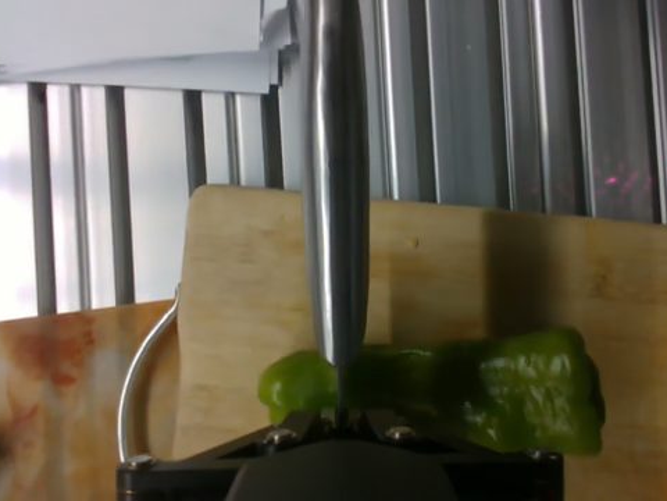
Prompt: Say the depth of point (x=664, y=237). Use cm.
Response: 30.3

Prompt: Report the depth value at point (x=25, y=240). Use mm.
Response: 329

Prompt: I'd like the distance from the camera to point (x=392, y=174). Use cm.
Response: 32.4

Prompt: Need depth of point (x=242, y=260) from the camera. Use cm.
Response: 30.8

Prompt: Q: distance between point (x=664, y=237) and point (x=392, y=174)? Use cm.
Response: 13.7

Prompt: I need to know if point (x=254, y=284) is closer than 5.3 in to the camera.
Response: no

